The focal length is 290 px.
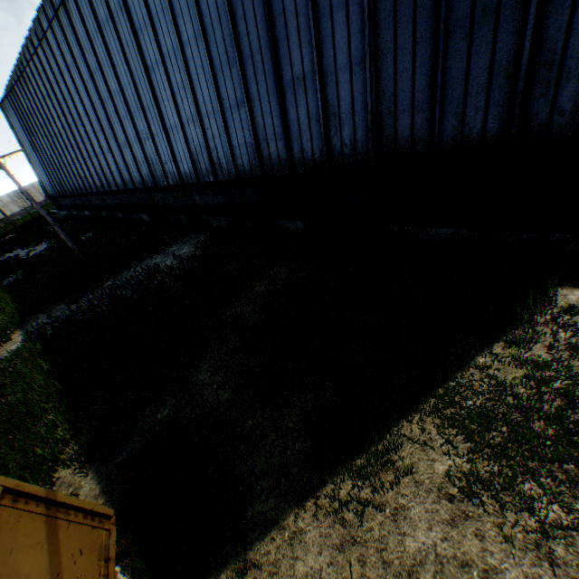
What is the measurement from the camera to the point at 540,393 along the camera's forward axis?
4.26 metres

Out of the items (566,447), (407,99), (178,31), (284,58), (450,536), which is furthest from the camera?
(178,31)

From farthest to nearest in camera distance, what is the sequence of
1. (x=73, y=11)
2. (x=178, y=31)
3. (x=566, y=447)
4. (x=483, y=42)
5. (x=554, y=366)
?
(x=73, y=11), (x=178, y=31), (x=483, y=42), (x=554, y=366), (x=566, y=447)

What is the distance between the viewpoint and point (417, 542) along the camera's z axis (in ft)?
11.5

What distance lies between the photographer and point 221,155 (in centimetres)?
1141

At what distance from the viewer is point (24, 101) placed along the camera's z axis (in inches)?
972

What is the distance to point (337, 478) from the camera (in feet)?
13.9

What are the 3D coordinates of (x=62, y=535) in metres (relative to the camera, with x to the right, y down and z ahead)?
(-2.36, 2.56, 3.02)

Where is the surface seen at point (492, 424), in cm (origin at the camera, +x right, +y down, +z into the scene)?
(288, 192, 411)

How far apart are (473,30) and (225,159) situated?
843 centimetres

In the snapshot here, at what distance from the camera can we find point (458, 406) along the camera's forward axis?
4484mm

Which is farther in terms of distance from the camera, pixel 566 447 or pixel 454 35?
pixel 454 35

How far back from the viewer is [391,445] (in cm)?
429

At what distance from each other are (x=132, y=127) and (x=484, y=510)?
19075mm

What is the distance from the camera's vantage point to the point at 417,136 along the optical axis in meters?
6.68

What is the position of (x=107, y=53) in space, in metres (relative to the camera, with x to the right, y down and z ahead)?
(-8.40, -10.86, 13.34)

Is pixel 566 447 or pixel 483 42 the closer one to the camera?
pixel 566 447

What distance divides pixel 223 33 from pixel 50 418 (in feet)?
38.5

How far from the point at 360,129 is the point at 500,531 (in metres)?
8.08

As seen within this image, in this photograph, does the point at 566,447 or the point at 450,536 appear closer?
the point at 450,536

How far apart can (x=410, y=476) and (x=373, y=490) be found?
1.86 ft

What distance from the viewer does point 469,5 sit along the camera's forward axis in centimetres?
523

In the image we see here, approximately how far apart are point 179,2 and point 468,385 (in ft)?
44.6
